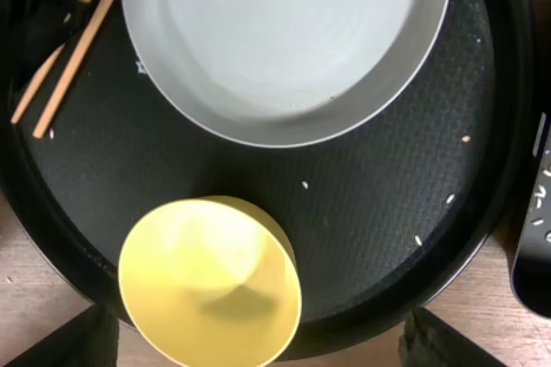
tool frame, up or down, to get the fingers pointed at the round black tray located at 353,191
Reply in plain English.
Move the gripper down.
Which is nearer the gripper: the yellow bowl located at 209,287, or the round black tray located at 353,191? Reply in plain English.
The round black tray is the closer one.
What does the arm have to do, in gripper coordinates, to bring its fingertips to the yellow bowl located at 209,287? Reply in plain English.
Move 35 mm to the left, 144 mm down and 185 mm forward.
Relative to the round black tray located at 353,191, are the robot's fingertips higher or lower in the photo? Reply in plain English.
In the photo, the robot's fingertips appear lower than the round black tray located at 353,191.
